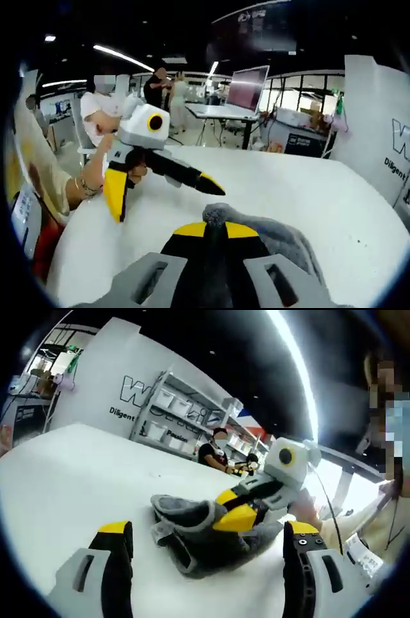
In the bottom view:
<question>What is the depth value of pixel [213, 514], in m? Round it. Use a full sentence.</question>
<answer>Pixel [213, 514] appears at a camera distance of 0.13m.</answer>
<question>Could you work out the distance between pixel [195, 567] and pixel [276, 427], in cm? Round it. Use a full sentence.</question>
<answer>The direct distance between pixel [195, 567] and pixel [276, 427] works out to 532cm.</answer>
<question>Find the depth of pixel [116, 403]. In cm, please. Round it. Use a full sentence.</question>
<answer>From the lens, pixel [116, 403] is about 186cm away.</answer>
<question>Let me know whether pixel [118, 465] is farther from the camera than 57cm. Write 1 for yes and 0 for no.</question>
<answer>0</answer>
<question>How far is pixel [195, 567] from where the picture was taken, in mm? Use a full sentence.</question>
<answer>Looking through the camera, pixel [195, 567] is about 143mm away.</answer>
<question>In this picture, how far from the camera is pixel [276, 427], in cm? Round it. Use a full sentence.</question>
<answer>The camera sees pixel [276, 427] at a depth of 452cm.</answer>
